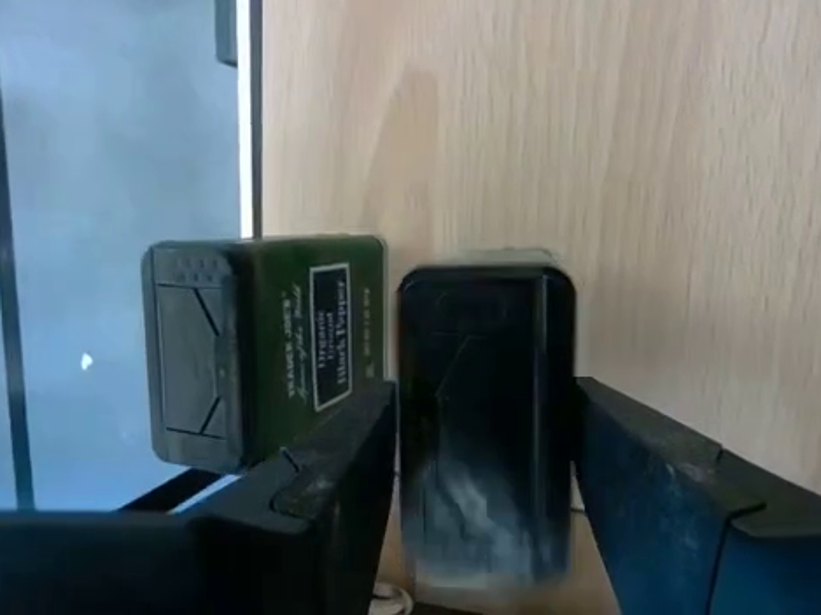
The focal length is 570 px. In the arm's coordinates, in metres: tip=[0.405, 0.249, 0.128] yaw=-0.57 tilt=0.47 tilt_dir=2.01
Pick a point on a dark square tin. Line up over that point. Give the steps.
Dark square tin: pixel (485, 396)
Where the gripper would land: (487, 403)
Offset right in the image ~ 0.005 m
Offset up in the image ~ 0.004 m
Image right, in the arm's axes = (cos(yaw), sin(yaw)) = (cos(-0.57), sin(-0.57)) = (0.842, -0.540)
Image up, in the arm's axes = (-sin(yaw), cos(yaw)) = (0.540, 0.842)
Move = offset right * image right + offset up * image up = 0.005 * (0.842, -0.540) + 0.004 * (0.540, 0.842) = (0.006, 0.001) m
Target = tip + move = (0.405, 0.249) + (0.006, 0.001) = (0.411, 0.250) m
Length of the move = sqrt(0.006**2 + 0.001**2) = 0.006 m
Lined up to begin with (within 0.02 m)? 0.006 < 0.02, so yes
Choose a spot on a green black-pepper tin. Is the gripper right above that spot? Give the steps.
Green black-pepper tin: pixel (265, 349)
Where the gripper would land: (487, 403)
Offset right in the image ~ -0.059 m
Offset up in the image ~ 0.005 m
Image right, in the arm's axes = (cos(yaw), sin(yaw)) = (cos(-0.57), sin(-0.57)) = (0.842, -0.540)
Image up, in the arm's axes = (-sin(yaw), cos(yaw)) = (0.540, 0.842)
Move = offset right * image right + offset up * image up = -0.059 * (0.842, -0.540) + 0.005 * (0.540, 0.842) = (-0.047, 0.036) m
Target = tip + move = (0.405, 0.249) + (-0.047, 0.036) = (0.358, 0.285) m
Length of the move = sqrt((-0.047)**2 + 0.036**2) = 0.059 m
Lined up (within 0.02 m)? 0.059 >= 0.02, so no
